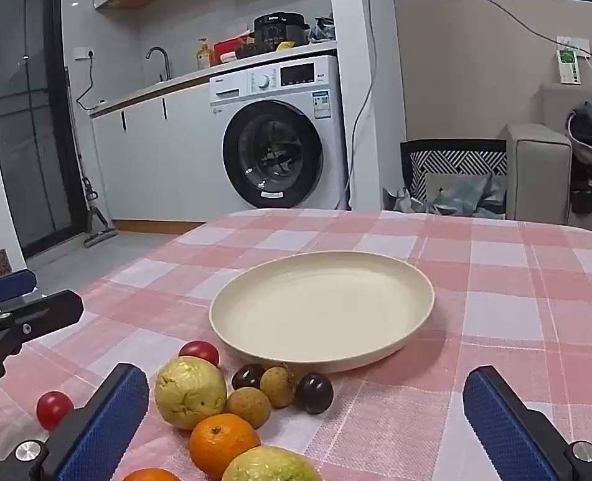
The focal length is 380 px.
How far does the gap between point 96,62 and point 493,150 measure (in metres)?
2.568

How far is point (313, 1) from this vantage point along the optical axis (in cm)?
184.7

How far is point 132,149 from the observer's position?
2168mm

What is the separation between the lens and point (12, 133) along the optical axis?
6.010 feet

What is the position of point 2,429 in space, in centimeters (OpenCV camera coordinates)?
(-24.5, 14.9, 21.5)

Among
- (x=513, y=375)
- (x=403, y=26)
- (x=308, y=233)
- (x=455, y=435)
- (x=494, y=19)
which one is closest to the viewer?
(x=455, y=435)

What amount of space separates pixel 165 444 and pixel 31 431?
12.4 cm

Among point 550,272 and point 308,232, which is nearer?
point 550,272

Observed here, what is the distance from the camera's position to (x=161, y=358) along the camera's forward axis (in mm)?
310

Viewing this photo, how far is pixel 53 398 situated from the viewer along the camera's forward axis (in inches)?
8.70

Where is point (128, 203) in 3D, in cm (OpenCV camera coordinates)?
(-111.6, -25.6, 237.1)

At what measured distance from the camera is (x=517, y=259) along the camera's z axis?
0.408 m

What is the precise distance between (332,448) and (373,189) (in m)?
1.379

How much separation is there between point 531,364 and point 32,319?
0.327 metres

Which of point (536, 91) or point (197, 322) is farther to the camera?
point (536, 91)

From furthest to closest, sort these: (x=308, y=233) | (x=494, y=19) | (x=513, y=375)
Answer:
(x=494, y=19) → (x=308, y=233) → (x=513, y=375)

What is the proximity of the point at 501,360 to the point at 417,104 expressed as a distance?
1784 millimetres

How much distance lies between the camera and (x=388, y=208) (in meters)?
1.560

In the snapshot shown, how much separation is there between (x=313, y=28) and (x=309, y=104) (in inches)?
14.41

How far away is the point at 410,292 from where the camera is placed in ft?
1.125

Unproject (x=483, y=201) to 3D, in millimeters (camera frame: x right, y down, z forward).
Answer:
(894, -198, 1668)

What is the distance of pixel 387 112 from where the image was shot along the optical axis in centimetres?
155.5

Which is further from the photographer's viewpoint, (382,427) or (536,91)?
(536,91)
